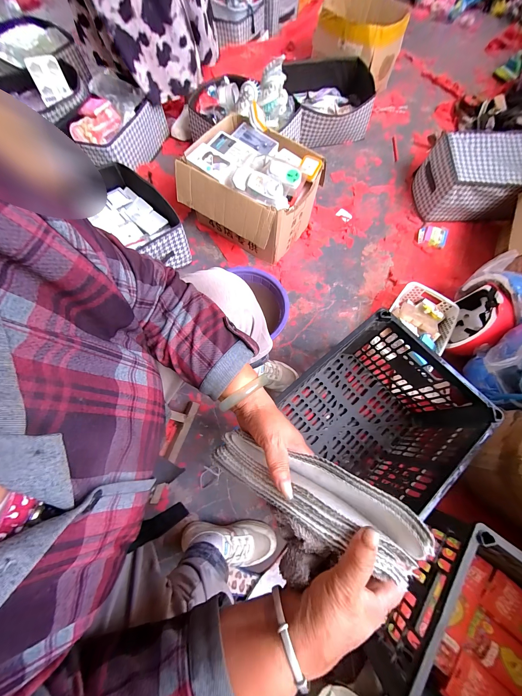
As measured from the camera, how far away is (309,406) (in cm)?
79.2

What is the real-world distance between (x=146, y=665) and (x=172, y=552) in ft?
1.832

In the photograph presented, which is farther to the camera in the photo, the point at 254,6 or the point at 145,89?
the point at 254,6

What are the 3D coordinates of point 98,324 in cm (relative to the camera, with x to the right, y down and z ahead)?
(-15.4, -2.2, 23.4)

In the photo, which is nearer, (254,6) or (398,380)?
(398,380)

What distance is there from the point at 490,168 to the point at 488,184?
0.079m

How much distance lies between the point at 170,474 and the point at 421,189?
4.519 ft

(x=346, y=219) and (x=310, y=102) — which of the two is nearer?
(x=346, y=219)

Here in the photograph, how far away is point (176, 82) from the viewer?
1102 mm

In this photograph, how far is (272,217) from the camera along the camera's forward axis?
0.733m

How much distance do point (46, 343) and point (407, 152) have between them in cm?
171.2

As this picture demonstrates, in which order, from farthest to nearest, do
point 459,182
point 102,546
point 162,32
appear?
point 162,32
point 459,182
point 102,546

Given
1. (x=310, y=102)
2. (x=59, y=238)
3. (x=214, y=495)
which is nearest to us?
(x=59, y=238)

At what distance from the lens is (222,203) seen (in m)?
0.796

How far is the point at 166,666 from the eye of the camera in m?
0.205

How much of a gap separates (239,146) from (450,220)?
93.0cm

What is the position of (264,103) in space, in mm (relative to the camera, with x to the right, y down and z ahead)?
(13, -966, 979)

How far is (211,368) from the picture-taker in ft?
1.018

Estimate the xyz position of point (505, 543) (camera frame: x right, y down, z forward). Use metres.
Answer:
(0.447, 0.358, 0.453)

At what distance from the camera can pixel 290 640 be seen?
0.652ft

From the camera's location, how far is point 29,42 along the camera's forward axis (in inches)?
53.83

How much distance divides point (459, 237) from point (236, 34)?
1.718 meters

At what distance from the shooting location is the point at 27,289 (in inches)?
6.81
